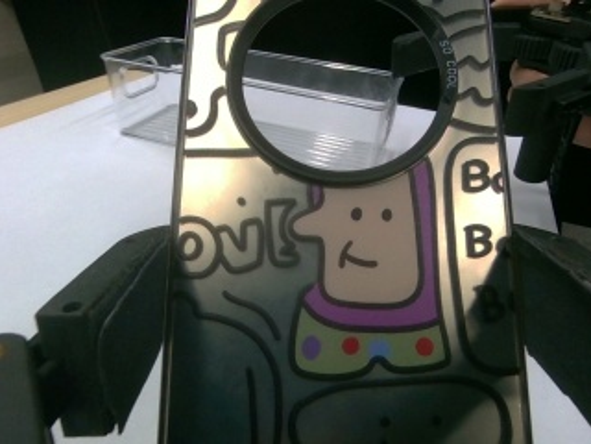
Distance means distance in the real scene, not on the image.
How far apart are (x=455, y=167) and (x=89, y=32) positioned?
149.1 cm

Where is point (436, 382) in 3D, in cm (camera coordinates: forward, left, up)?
(7.9, -2.8, -3.2)

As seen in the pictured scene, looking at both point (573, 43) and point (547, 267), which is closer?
point (547, 267)

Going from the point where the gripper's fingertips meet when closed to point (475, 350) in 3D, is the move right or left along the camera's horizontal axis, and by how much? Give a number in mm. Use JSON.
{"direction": "right", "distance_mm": 25}

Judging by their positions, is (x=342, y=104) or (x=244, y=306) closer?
(x=244, y=306)

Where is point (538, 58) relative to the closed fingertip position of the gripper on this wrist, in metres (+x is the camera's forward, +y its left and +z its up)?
(0.123, -0.134, 0.105)

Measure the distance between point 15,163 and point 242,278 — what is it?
343 millimetres

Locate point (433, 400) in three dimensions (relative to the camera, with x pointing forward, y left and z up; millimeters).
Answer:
(78, -27, -35)

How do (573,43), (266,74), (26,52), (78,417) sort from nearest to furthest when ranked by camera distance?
(78,417)
(573,43)
(266,74)
(26,52)

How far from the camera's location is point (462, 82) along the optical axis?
91 millimetres

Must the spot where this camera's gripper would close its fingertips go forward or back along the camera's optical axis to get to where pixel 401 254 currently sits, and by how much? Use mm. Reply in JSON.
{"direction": "back", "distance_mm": 30}

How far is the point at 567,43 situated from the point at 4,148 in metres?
0.43

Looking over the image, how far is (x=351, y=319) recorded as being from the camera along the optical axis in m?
0.08

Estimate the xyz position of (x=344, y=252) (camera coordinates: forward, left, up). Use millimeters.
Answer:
(83, -10, -6)

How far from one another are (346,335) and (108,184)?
29.2 centimetres

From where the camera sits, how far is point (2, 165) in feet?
1.08

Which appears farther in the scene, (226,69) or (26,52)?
(26,52)

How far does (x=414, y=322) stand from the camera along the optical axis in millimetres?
81

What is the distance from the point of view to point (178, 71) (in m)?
0.33

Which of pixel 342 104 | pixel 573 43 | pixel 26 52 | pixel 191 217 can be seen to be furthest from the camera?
pixel 26 52

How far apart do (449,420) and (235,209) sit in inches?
2.37

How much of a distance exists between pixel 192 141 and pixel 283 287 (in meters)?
0.04

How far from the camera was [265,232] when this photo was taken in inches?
3.30

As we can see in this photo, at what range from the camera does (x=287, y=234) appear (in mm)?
84

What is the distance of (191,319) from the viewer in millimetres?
81

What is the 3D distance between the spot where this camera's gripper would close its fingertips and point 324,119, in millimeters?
220

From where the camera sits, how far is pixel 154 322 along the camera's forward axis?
0.08m
